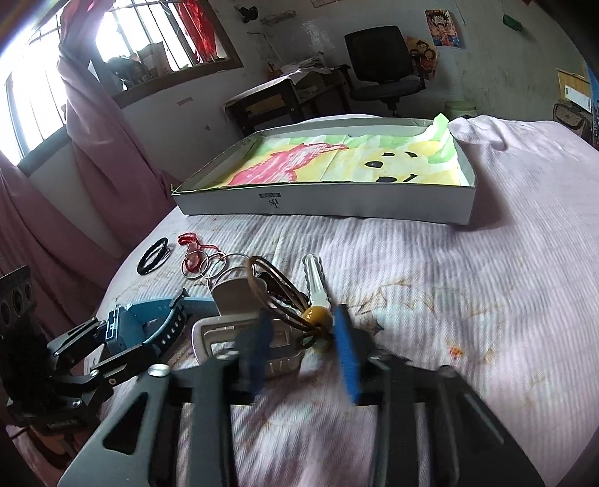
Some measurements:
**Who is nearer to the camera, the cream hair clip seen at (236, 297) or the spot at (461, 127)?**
The cream hair clip seen at (236, 297) is closer.

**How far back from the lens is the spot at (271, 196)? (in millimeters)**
Maybe 212mm.

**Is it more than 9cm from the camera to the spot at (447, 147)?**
yes

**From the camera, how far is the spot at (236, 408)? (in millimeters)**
Maybe 98mm.

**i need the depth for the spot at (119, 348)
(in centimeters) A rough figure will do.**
Roughly 11cm.

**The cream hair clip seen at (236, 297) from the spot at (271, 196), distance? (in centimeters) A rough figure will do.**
It's about 12cm.

